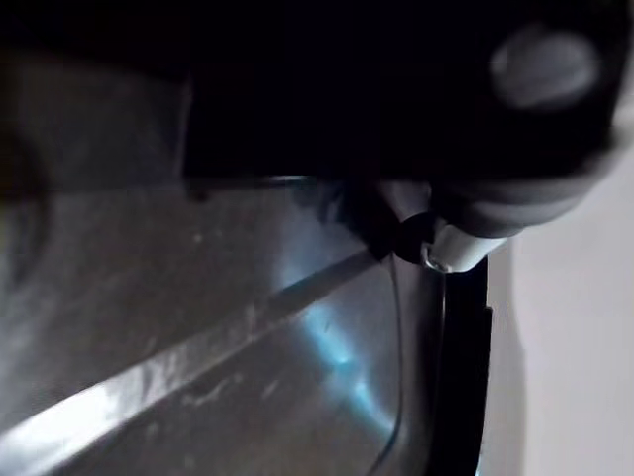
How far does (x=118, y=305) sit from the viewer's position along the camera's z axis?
2.56 inches

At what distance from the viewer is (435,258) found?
0.393 feet

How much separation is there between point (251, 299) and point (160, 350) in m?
0.027

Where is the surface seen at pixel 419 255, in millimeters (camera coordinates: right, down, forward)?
(40, -1, 129)

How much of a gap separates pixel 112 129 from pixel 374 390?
0.141 meters

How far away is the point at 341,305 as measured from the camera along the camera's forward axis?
0.121 m

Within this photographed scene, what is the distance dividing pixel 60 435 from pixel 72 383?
1.0 centimetres

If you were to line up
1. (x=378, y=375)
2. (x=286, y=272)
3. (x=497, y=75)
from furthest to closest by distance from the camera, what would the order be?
(x=378, y=375) → (x=286, y=272) → (x=497, y=75)

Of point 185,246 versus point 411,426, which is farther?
point 411,426

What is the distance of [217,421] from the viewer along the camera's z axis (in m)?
0.087

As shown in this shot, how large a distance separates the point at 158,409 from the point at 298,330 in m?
0.046

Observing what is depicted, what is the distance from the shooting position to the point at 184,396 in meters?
0.078

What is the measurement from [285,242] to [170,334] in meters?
0.042

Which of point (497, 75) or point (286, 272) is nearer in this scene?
point (497, 75)

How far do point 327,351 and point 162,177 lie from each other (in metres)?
0.081

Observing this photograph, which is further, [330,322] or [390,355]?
[390,355]

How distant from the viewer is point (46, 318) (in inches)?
2.19

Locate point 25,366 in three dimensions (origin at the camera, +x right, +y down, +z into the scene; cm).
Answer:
(-5.4, 2.0, 5.5)

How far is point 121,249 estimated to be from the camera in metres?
0.064

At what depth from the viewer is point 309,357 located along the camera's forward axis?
0.111 meters

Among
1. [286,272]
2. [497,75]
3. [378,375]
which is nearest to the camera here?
[497,75]

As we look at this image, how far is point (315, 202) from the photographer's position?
10.7 cm

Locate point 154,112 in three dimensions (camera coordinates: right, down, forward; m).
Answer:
(-0.038, -0.032, 0.068)
